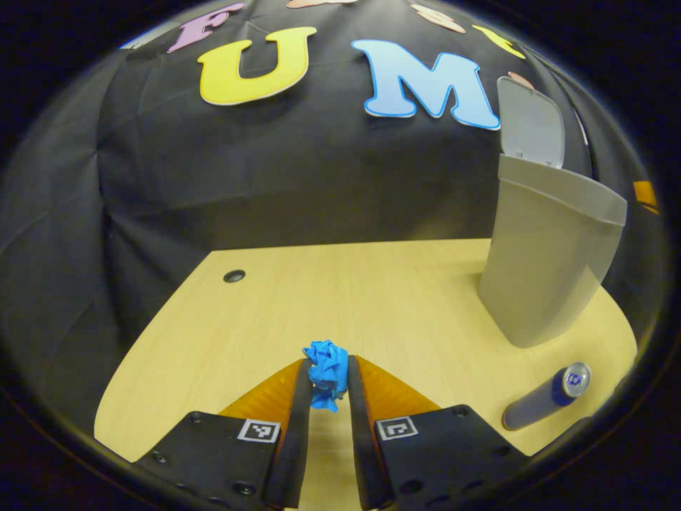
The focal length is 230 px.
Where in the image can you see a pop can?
(545,398)

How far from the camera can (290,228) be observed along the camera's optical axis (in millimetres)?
610

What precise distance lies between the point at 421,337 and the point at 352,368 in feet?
0.923

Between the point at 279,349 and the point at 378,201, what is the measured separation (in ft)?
1.493

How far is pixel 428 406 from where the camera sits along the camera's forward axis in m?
0.064

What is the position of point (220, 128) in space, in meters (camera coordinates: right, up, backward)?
(-0.308, 0.387, -0.450)

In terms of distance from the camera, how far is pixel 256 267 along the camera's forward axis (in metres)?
0.578

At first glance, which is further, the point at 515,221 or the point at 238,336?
the point at 238,336

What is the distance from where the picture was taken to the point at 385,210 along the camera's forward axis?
584 mm

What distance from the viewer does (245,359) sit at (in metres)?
0.313

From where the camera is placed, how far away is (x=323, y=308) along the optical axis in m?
0.430

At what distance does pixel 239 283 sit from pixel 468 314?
514 mm

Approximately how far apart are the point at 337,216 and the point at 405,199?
0.189 meters

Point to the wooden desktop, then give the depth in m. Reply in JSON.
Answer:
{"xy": [367, 283], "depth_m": 0.492}

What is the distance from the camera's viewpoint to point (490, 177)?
1.672 feet

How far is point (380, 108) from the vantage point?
0.433 meters

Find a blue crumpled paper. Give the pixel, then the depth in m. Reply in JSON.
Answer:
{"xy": [326, 372], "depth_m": 0.096}

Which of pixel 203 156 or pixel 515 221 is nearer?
pixel 515 221

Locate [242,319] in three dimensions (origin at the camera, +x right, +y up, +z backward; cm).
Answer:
(-19.1, -14.4, -40.2)

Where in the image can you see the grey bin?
(545, 262)

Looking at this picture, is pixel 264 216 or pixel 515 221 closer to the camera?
pixel 515 221
